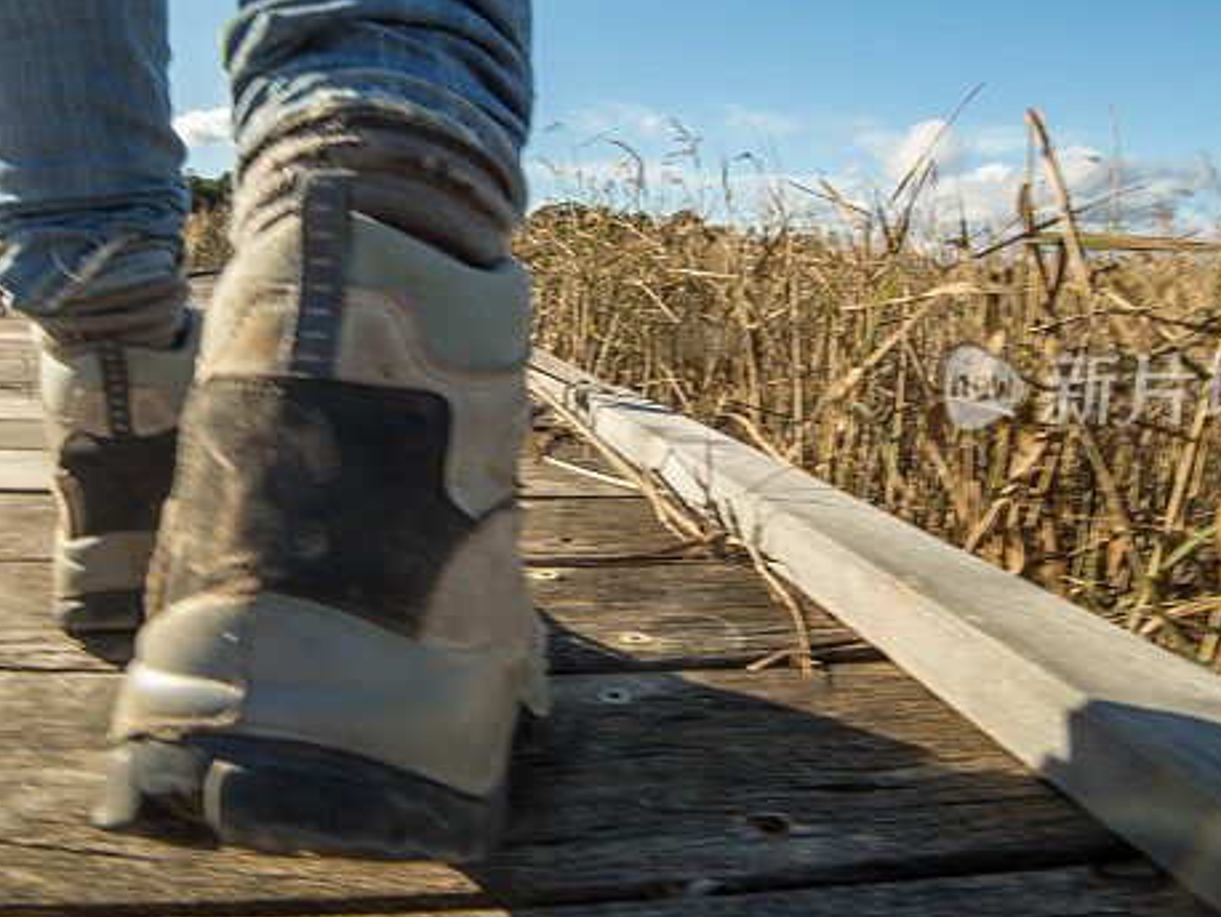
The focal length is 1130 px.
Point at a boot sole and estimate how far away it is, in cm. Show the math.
Position in the image: (302, 801)
Opposite edges: (110, 774), (499, 827)
Apparent span = √((499 - 110)² + (827 - 774)²) = 393 px
True span ≈ 9.3 cm
Depth = focal length · true span / apparent span = 1130 · 9.3 / 393 = 26.7 cm
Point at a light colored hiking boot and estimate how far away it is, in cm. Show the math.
Position in the image: (339, 553)
Opposite edges: (307, 846), (345, 179)
Apparent span = √((345 - 307)² + (846 - 179)²) = 668 px
True span ≈ 17.4 cm
Depth = focal length · true span / apparent span = 1130 · 17.4 / 668 = 29.4 cm
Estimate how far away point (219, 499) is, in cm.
29.8
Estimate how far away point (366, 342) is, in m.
0.296
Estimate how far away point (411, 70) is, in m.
0.310
